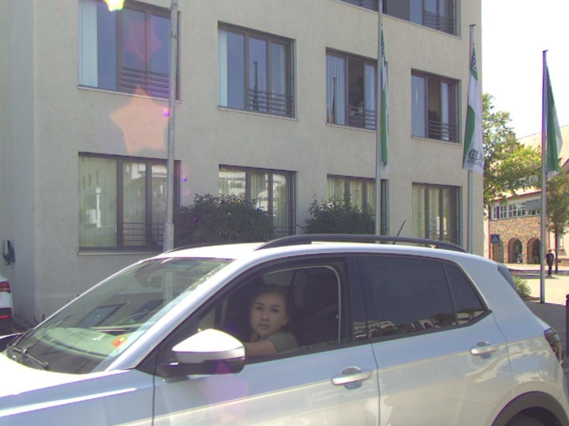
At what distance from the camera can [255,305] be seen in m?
3.54

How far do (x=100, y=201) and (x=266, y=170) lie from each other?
4378 millimetres

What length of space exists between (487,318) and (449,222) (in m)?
16.3

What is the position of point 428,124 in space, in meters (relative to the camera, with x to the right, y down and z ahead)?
(4.73, -2.85, 19.80)

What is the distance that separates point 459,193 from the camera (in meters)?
18.6

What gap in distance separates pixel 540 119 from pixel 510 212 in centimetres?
5422

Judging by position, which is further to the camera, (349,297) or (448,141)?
(448,141)

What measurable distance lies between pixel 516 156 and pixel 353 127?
1552 inches

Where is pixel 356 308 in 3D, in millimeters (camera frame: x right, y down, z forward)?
(338, 447, 2735)

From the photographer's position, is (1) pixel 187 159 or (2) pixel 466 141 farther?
(2) pixel 466 141

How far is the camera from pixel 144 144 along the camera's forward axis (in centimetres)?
1174

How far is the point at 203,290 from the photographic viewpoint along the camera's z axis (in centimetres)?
213

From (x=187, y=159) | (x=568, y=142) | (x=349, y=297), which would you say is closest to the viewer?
(x=349, y=297)

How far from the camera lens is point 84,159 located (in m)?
11.4

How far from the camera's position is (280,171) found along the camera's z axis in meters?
14.8

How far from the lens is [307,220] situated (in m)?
13.0

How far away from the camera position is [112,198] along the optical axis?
1159 cm

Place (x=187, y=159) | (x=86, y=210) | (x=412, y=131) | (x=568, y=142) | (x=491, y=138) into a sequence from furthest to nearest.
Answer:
(x=568, y=142) > (x=491, y=138) > (x=412, y=131) > (x=187, y=159) > (x=86, y=210)

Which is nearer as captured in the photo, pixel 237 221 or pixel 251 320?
pixel 251 320

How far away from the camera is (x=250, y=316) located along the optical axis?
140 inches

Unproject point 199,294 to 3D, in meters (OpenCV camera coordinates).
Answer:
(-0.34, 0.32, 2.20)

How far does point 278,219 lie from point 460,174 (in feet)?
22.9

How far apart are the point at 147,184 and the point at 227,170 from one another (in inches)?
87.6
